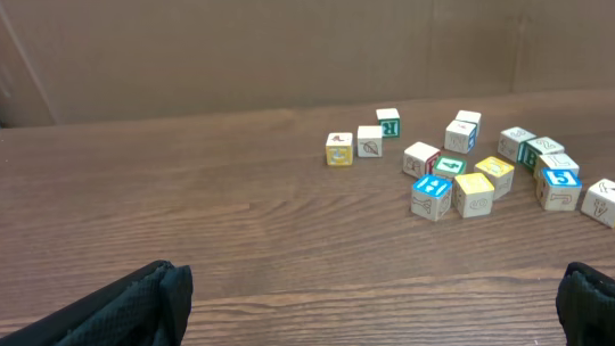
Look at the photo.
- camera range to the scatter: 0.357m
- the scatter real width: 0.038m
